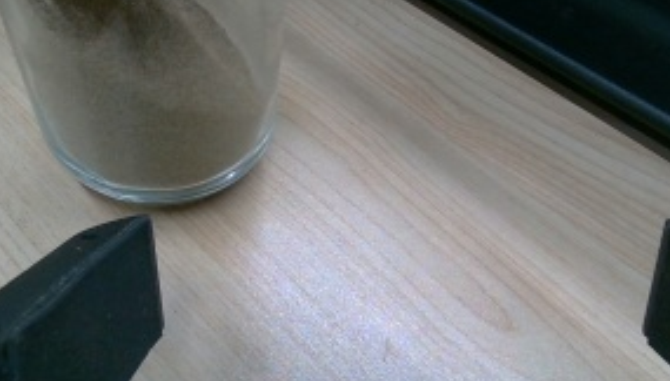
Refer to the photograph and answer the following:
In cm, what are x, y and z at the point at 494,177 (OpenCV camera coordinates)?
(5.3, -0.4, 16.7)

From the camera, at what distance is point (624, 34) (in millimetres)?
232

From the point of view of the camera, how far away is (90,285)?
0.231 ft

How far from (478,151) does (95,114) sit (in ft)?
0.39

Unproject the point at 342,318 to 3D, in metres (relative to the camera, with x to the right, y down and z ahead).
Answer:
(0.002, 0.032, 0.125)

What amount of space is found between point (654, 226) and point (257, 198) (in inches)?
5.11

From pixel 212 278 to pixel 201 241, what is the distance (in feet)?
0.04

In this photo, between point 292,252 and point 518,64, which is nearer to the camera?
point 292,252

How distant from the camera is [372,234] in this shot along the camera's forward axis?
0.471 feet

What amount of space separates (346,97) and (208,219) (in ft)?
0.23

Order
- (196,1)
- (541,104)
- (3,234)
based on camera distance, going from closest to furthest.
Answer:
(196,1) < (3,234) < (541,104)

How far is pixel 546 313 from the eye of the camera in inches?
5.33

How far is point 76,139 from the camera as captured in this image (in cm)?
11.9

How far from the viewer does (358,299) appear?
12.9cm

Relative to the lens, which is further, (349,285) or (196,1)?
(349,285)

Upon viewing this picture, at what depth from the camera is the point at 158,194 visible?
0.13 m

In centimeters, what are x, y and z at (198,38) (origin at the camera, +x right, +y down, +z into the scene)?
(-2.7, -3.1, 10.5)

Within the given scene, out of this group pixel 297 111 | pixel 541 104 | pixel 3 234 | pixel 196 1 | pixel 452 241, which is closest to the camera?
pixel 196 1

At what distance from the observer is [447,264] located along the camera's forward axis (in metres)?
0.14

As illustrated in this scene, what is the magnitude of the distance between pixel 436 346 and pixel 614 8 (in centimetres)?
21.3

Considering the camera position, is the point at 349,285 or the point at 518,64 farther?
the point at 518,64

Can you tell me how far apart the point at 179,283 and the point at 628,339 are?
0.390ft

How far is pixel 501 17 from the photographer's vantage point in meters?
0.22
